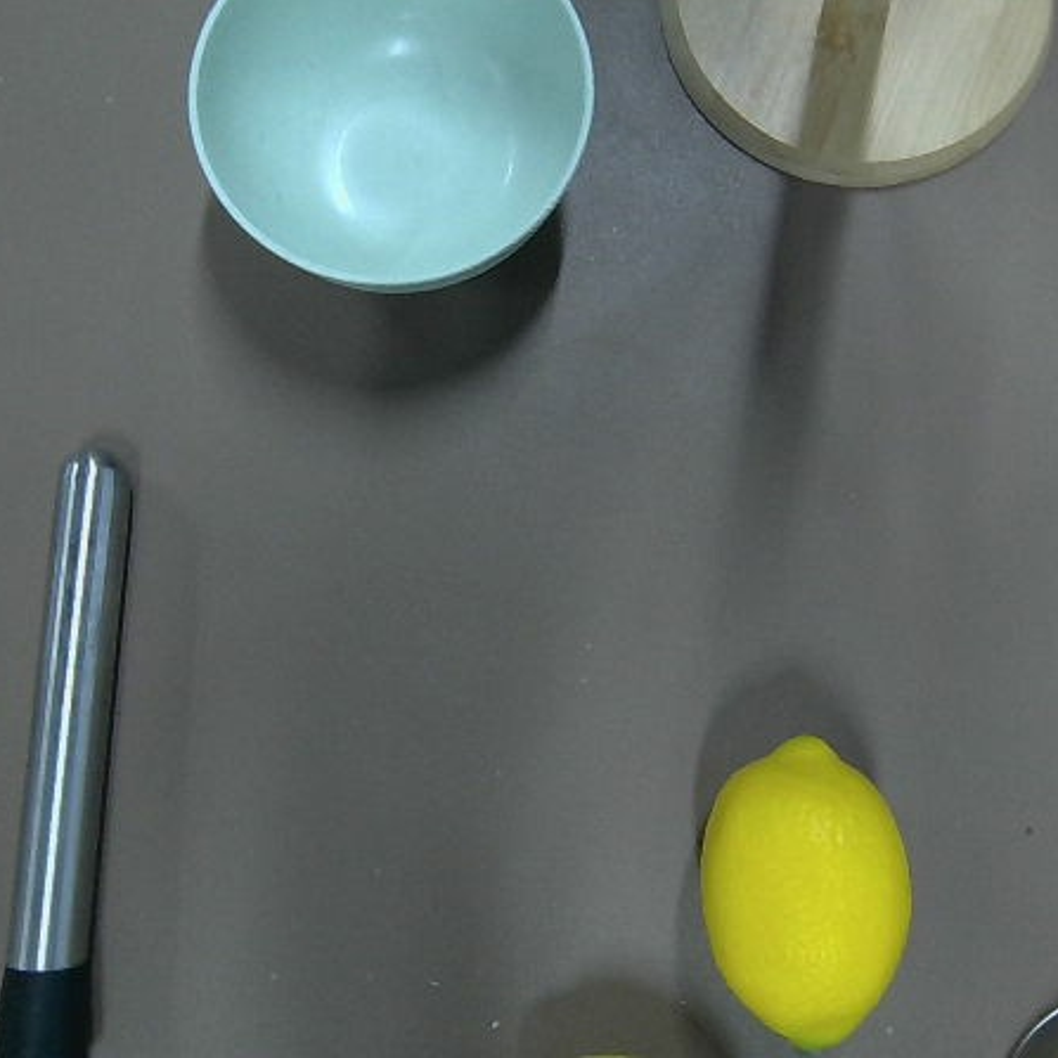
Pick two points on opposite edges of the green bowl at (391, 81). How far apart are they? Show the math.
True size ≈ 13.3 cm
Opposite edges: (190, 106), (592, 106)
Size in the image = 592 − 190 = 402 px
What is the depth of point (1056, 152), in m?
0.41
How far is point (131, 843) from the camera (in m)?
0.38
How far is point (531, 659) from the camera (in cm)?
38.9
